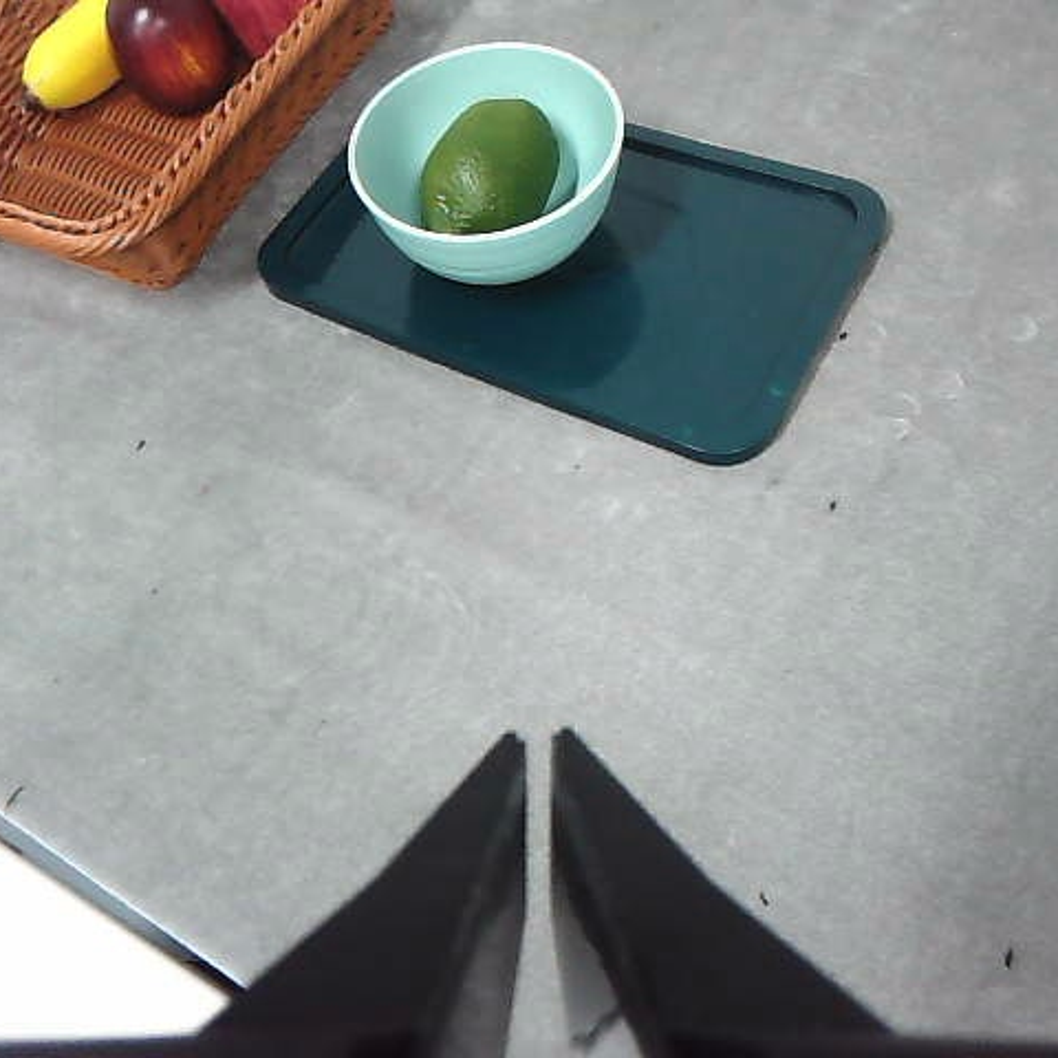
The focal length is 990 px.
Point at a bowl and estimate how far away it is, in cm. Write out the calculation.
Location: (574, 100)
Endpoints: (348, 142), (616, 180)
Size in the image = √((616 − 348)² + (180 − 142)²) = 271 px
Physical size ≈ 12.0 cm
Depth = focal length × physical size ÷ size in the image = 990 × 12.0 ÷ 271 = 43.8 cm
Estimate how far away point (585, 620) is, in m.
0.382
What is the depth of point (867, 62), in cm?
51.9
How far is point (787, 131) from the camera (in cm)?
50.2
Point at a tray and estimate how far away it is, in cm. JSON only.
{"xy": [737, 287], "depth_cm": 45.0}
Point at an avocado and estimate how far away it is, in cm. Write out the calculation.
Location: (488, 162)
Endpoints: (424, 166), (558, 166)
Size in the image = 558 − 424 = 134 px
Physical size ≈ 6.2 cm
Depth = focal length × physical size ÷ size in the image = 990 × 6.2 ÷ 134 = 45.8 cm
